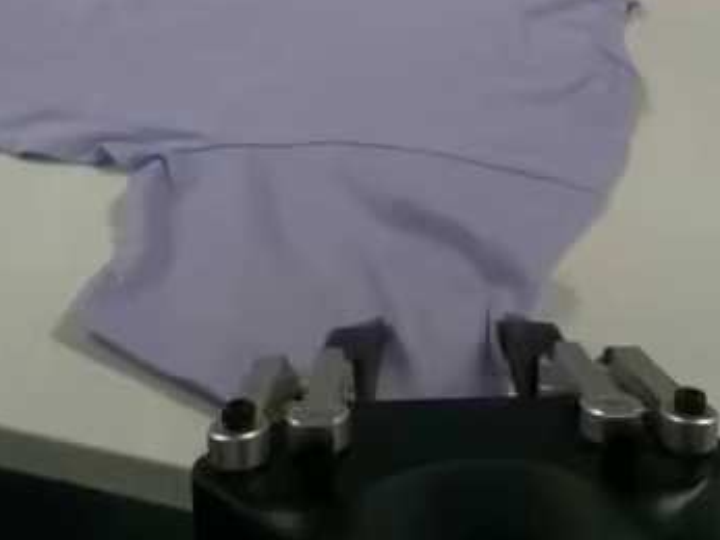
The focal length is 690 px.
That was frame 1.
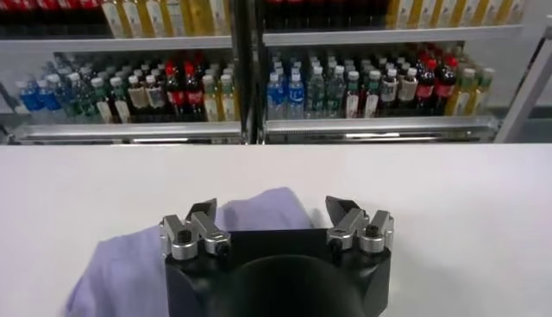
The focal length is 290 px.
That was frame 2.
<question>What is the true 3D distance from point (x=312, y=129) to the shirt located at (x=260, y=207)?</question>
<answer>about 907 millimetres</answer>
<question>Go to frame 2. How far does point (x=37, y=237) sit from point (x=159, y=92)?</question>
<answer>about 989 millimetres</answer>
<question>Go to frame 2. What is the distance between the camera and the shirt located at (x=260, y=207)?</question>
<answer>about 233 millimetres</answer>
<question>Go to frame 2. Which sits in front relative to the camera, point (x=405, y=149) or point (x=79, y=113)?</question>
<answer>point (x=405, y=149)</answer>
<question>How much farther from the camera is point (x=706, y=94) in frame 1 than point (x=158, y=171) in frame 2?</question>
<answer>101 millimetres</answer>
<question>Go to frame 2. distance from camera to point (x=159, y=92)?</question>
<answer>about 1106 millimetres</answer>
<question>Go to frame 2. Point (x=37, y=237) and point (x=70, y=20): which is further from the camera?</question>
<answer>point (x=70, y=20)</answer>
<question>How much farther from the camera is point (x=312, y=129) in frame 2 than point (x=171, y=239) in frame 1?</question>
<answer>830 millimetres</answer>
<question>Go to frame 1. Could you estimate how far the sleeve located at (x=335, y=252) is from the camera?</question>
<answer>about 280 millimetres</answer>
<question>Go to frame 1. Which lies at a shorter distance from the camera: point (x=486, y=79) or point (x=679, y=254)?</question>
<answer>point (x=679, y=254)</answer>
